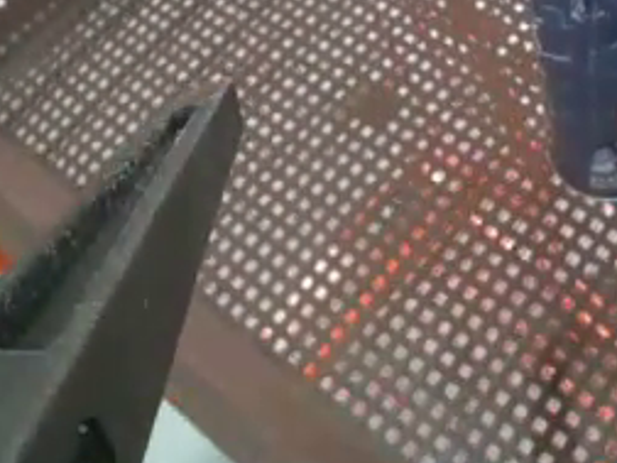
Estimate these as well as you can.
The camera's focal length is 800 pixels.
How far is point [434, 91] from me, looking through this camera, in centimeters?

47.4cm

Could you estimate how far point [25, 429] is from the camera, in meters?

0.082m

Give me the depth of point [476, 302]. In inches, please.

16.7in

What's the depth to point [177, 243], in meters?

0.117m

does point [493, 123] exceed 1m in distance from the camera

no

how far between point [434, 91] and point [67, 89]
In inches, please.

9.0in

